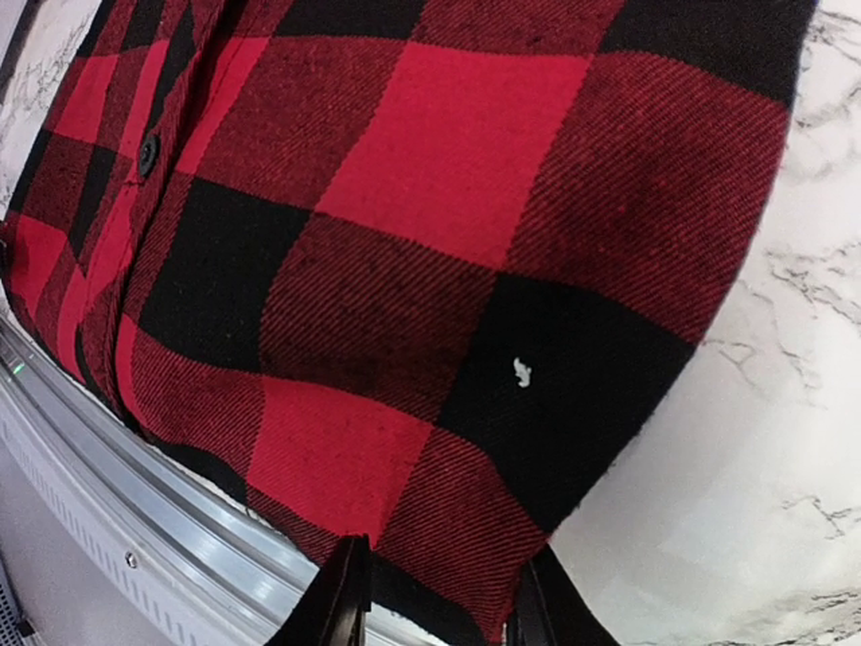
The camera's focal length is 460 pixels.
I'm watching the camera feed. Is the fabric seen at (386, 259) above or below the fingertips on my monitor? Above
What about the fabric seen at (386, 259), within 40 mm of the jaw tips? No
